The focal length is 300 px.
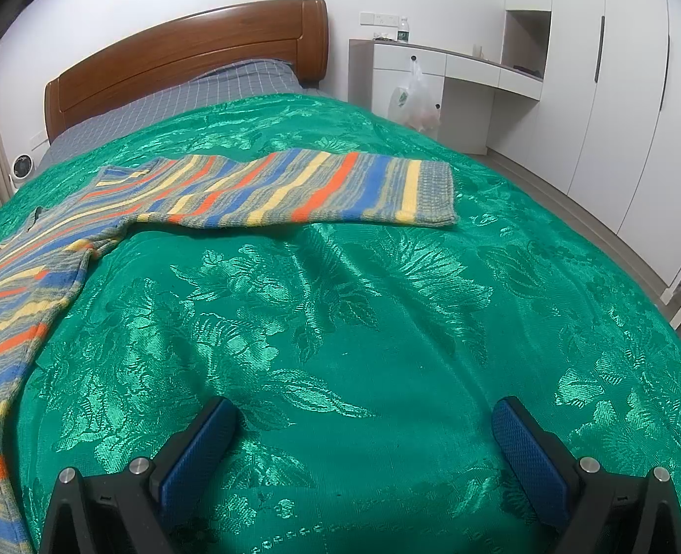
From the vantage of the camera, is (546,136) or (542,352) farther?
(546,136)

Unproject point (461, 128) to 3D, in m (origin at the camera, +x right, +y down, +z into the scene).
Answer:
(0.878, -1.141, 1.954)

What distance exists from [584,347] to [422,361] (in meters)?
0.072

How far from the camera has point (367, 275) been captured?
138 millimetres

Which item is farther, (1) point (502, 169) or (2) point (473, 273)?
(1) point (502, 169)

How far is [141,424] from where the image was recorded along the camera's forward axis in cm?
8.4

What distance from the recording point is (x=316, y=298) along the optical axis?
0.453 feet

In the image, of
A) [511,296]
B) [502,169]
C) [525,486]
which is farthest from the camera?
[502,169]

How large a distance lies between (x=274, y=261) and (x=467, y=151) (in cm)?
241.5

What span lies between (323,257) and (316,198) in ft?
0.170

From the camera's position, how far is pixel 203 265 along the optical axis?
0.155 meters

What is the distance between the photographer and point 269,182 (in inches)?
8.52

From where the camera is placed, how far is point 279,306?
136 millimetres

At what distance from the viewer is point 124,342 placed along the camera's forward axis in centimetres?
11.1

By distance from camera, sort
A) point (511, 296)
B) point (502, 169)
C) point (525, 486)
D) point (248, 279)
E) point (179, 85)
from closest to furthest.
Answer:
point (525, 486) < point (511, 296) < point (248, 279) < point (179, 85) < point (502, 169)

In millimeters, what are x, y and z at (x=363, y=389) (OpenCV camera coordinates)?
(8, 40, 103)

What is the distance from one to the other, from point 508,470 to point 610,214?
191.3 centimetres

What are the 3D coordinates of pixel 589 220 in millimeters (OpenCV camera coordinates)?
(1508, -399, 1377)

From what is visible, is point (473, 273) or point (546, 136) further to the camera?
point (546, 136)

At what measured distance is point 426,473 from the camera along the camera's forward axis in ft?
0.254

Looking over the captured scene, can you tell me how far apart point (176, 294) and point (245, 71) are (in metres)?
1.502

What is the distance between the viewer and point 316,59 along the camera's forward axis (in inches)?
53.67

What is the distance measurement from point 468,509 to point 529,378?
0.054 m
